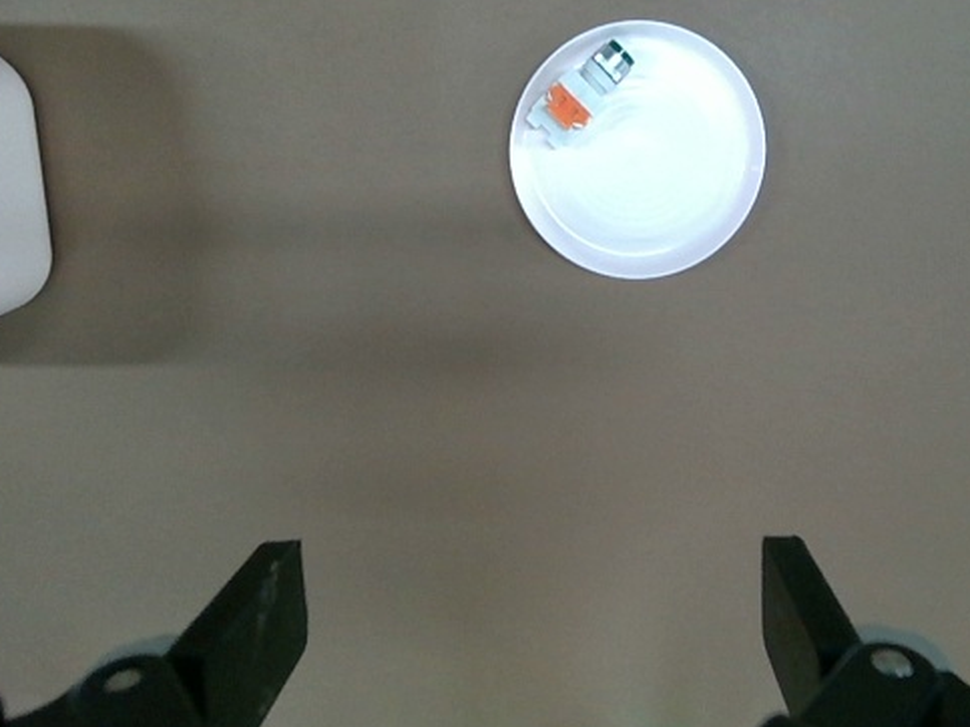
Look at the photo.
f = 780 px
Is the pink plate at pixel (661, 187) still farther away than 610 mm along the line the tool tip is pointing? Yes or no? No
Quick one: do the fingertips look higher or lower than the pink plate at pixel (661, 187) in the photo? Lower
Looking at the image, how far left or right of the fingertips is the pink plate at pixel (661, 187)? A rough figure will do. 7 cm to the right
